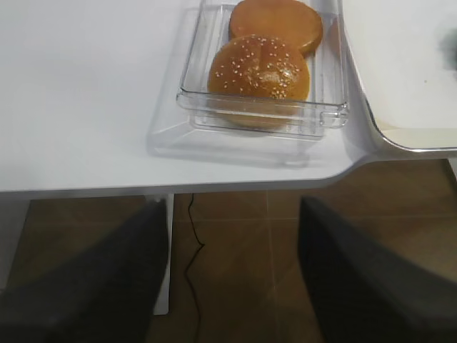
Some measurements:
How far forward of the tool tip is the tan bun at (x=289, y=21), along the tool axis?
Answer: About 27.0 cm.
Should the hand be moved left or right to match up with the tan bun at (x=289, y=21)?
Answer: Should be right.
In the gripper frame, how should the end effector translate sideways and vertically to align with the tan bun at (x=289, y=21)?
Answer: The gripper should go 6.1 cm to the right and 6.7 cm up.
